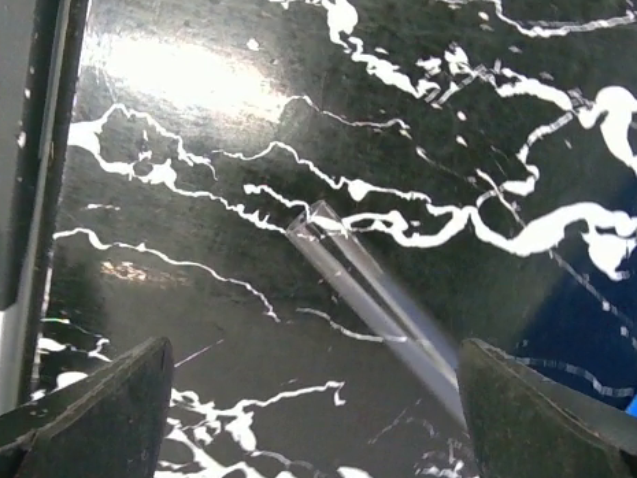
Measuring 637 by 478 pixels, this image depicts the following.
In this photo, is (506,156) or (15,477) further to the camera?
(506,156)

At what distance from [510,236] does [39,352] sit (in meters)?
0.189

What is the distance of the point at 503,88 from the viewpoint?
0.608 ft

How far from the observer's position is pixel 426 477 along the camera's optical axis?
22.8cm

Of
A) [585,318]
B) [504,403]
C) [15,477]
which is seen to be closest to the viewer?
[15,477]

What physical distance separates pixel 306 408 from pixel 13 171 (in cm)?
14.2

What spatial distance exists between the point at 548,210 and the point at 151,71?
5.81 inches

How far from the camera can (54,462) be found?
8.0 centimetres

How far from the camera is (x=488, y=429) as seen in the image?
0.388 ft

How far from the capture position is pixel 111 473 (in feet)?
0.332

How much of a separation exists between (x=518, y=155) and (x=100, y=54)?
0.480 feet

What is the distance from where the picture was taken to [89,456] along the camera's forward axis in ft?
0.302

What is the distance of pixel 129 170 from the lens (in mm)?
191

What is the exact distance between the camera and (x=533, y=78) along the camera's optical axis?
0.605 ft

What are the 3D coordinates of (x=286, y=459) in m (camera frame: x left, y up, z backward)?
(0.014, -0.095, -0.225)

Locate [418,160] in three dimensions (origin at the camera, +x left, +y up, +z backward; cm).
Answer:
(-3.5, 2.7, -19.1)

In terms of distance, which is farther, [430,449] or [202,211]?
[430,449]

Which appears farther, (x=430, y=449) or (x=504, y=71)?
(x=430, y=449)

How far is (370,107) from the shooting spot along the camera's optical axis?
0.187m

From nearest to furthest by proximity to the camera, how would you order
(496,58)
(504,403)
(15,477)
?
(15,477) → (504,403) → (496,58)

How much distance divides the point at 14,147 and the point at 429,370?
0.175 m

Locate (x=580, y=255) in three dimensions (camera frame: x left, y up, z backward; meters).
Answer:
(-0.099, -0.006, -0.201)
